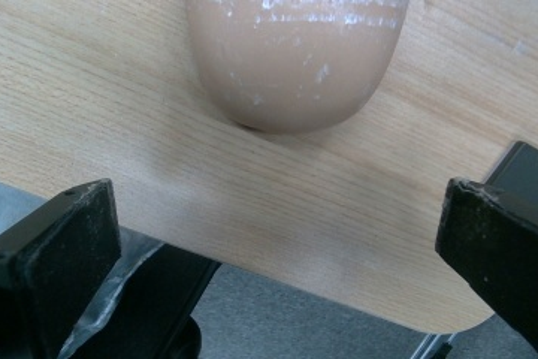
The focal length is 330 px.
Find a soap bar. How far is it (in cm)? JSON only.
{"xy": [293, 56], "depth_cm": 7.9}
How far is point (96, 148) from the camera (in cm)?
11.4
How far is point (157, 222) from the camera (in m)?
0.123
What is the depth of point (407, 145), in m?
0.114
